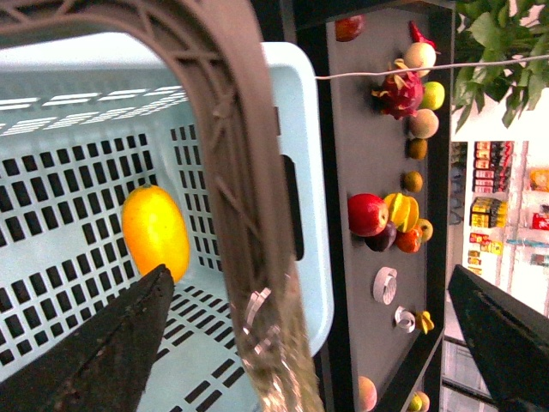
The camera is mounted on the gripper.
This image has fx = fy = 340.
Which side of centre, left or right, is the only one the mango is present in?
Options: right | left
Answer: left
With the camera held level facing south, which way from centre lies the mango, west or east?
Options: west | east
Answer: east
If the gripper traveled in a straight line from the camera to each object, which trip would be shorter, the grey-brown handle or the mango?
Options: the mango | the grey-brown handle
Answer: the grey-brown handle
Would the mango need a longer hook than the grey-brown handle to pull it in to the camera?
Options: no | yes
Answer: yes
